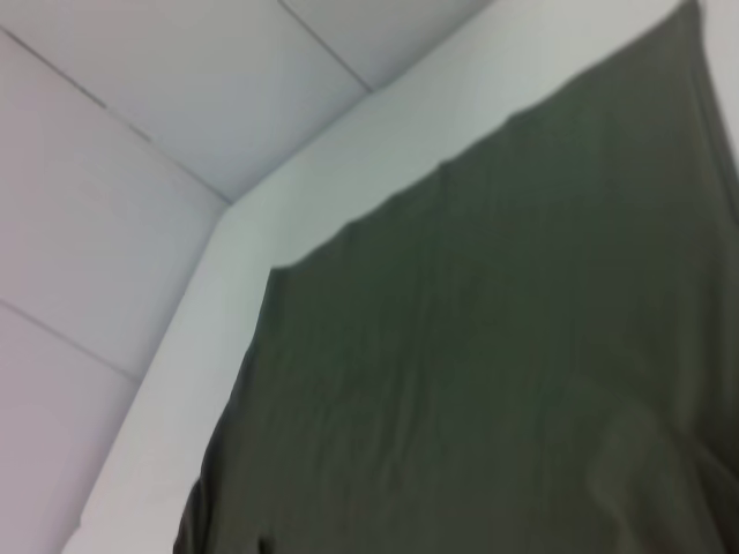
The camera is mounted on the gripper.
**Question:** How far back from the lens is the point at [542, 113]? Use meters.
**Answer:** roughly 0.606 m

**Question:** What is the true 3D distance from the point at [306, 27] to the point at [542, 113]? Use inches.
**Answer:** roughly 19.3 in

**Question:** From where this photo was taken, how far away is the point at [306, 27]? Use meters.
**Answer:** roughly 0.981 m

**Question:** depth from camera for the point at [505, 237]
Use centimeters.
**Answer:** roughly 53.2 cm

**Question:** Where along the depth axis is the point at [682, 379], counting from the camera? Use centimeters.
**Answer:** roughly 33.9 cm

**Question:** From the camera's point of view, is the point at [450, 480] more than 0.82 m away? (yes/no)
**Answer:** no

